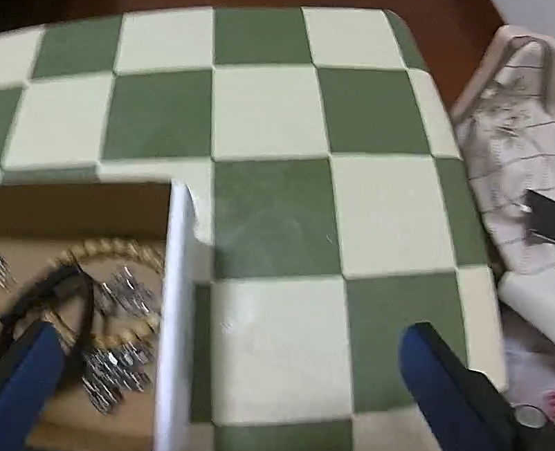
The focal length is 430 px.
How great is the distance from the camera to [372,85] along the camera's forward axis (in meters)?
0.30

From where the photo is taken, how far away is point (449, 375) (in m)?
0.09

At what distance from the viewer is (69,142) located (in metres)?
0.26

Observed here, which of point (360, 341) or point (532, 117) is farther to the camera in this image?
point (532, 117)

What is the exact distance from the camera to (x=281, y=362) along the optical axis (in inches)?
8.73

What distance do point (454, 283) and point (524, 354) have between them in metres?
0.45

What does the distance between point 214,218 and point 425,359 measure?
0.568 feet

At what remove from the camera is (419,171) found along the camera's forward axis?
27.3cm

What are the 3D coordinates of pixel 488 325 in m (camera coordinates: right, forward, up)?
(0.132, 0.238, -0.062)

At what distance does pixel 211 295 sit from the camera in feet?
0.76

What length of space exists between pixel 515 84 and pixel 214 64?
1.670ft

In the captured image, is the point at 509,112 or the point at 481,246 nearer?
the point at 481,246

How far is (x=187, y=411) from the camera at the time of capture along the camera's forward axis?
196 millimetres

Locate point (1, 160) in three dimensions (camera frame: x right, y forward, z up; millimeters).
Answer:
(-192, 252, 45)

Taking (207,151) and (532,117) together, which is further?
(532,117)

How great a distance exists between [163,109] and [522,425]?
0.888 ft

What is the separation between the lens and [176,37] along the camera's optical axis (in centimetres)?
30.3
